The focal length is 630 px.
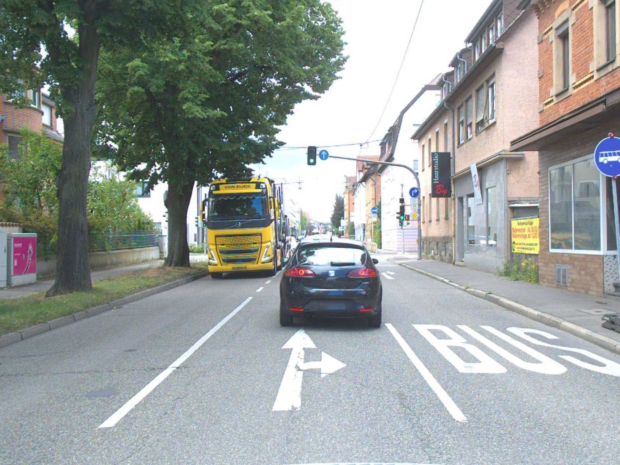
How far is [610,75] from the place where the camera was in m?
13.3

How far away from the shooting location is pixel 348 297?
32.6 feet

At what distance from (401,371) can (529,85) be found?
16547 millimetres

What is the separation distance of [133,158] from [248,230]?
5468 millimetres

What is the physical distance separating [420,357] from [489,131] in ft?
54.3

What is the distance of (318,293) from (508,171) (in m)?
13.3

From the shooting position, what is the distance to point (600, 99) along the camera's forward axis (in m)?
12.0

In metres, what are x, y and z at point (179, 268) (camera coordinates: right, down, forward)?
(-5.16, 1.35, 25.34)

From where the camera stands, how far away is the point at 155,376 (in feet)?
23.7

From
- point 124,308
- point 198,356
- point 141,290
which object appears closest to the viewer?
point 198,356

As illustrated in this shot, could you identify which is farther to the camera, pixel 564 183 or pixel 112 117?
pixel 112 117

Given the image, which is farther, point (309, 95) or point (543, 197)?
point (309, 95)

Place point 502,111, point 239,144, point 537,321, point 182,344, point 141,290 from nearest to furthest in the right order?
point 182,344 < point 537,321 < point 141,290 < point 502,111 < point 239,144

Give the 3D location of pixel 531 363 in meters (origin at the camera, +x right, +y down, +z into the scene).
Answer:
(2.73, 1.55, 7.72)

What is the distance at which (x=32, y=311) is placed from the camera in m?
12.1

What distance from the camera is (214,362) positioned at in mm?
7781

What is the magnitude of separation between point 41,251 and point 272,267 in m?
8.07

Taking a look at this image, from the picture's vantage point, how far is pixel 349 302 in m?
9.96

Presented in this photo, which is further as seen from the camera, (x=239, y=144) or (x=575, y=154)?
(x=239, y=144)

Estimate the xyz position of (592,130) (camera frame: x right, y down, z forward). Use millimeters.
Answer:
(6453, -2219, 14156)

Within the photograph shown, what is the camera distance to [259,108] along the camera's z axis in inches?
1214

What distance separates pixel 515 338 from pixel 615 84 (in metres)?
6.50

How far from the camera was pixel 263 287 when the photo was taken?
19114 mm
